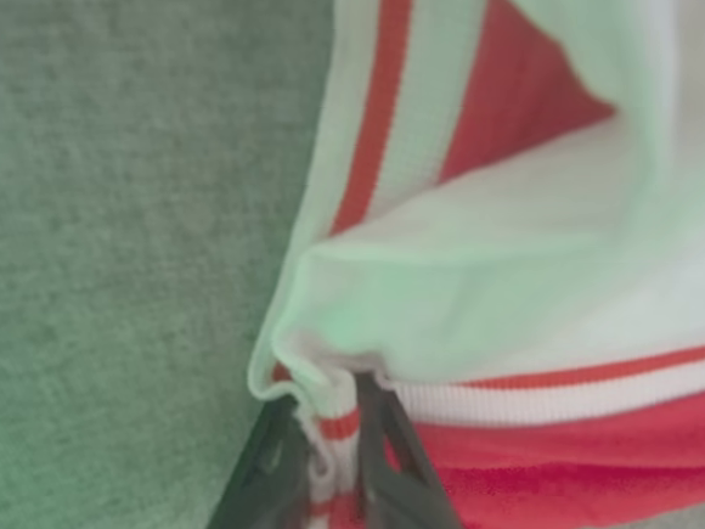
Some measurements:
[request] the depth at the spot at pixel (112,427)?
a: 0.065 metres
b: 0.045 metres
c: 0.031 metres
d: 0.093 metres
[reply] d
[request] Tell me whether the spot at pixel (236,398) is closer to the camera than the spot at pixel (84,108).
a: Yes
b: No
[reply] b
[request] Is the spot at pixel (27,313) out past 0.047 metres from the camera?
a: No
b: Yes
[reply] b
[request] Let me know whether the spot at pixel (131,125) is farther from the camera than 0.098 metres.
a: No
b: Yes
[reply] a
